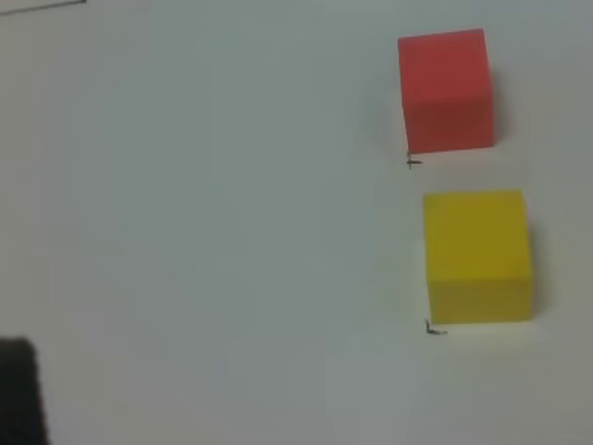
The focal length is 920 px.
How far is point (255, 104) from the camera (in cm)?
47.2
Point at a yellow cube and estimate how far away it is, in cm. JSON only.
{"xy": [477, 254], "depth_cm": 35.6}
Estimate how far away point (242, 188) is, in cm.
43.9
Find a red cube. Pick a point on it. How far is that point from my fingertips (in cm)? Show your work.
Where the fingertips would meet: pixel (357, 376), depth: about 12.0 cm
Red cube: pixel (447, 89), depth: about 40.7 cm
Ahead = object depth - fingertip depth = 40.7 - 12.0 = 28.7 cm
Right of the fingertips: about 5.1 cm
Down from the fingertips: about -5.3 cm
Distance = sqrt(ahead^2 + right^2 + down^2) = sqrt(28.7^2 + 5.1^2 + (-5.3)^2) = 29.6 cm
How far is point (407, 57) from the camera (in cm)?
42.3
